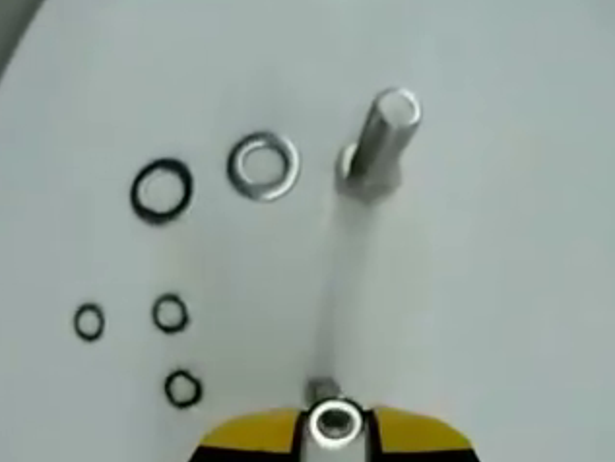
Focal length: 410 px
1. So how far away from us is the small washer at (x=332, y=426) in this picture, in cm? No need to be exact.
The distance between the lens and the small washer at (x=332, y=426) is 11 centimetres.
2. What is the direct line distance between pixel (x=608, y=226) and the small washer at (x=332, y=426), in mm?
A string stretched from pixel (x=608, y=226) to the small washer at (x=332, y=426) would measure 205 millimetres.
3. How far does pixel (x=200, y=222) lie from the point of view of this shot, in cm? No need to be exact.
Looking through the camera, pixel (x=200, y=222) is about 19 centimetres away.
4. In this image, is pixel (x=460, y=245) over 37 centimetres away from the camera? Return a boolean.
False
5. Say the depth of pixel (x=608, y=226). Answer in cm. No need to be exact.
The distance between the lens and pixel (x=608, y=226) is 20 centimetres.
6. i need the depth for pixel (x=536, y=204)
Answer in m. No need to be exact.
From the viewpoint of this photo, pixel (x=536, y=204) is 0.20 metres away.
